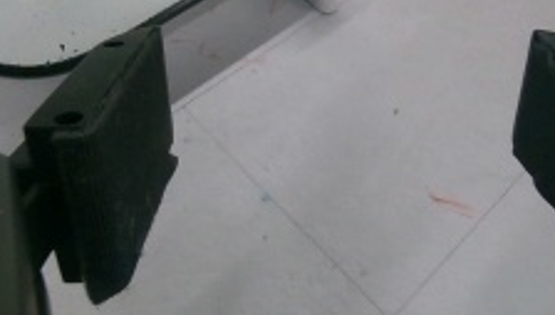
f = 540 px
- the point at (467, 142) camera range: 18 cm
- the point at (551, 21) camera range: 21 cm
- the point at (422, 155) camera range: 17 cm
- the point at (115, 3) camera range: 15 cm
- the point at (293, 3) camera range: 21 cm
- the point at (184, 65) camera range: 19 cm
